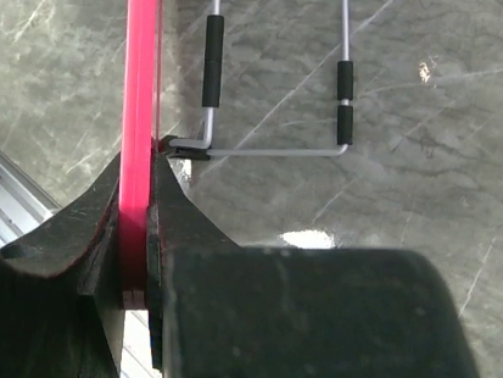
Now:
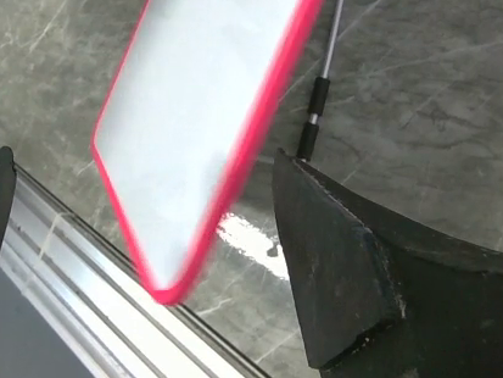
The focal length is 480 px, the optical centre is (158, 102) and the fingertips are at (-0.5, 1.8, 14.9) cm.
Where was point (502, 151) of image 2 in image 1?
[488, 183]
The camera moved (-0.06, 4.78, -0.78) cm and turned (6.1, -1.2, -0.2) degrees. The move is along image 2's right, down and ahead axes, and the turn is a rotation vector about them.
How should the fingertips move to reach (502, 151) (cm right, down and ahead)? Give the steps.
Match in image 1: (488, 183)
Lens distortion: small
With the camera's turn undone = (488, 183) rotated by (-6.1, 1.2, 0.2) degrees = (511, 240)
Disparity in y = 240 - 151 = 89 px
Pixels from centre = 240 - 102 = 138 px
Depth = (focal length × move down - pixels from centre × move ahead) / disparity = (480 × 4.78 - 138 × (-0.78)) / 89 = (2294.4 - (-107.64)) / 89 = 2402.04 / 89 = 27.0 cm
Right of the camera ≈ 19.6 cm
Down from the camera ≈ 2.8 cm
From the fingertips = (right, down, depth) - fingertips = (19.6, 2.8, 27.0) - (-0.5, 1.8, 14.9) = (20.1, 1.0, 12.1) cm
Would the fingertips close on that exact spot? no
